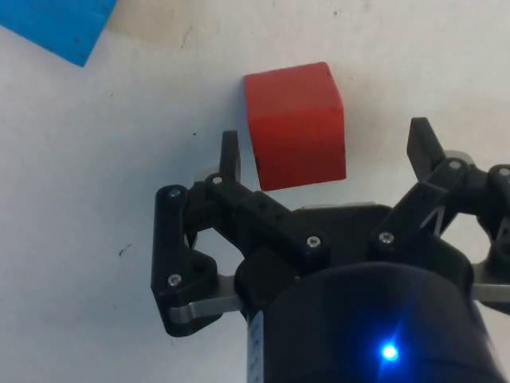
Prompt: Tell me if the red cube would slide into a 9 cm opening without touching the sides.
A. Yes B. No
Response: A

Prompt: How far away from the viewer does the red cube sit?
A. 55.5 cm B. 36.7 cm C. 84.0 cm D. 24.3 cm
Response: D

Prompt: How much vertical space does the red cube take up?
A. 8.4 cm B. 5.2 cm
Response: B

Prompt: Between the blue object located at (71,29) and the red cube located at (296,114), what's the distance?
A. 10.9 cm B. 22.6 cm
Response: A

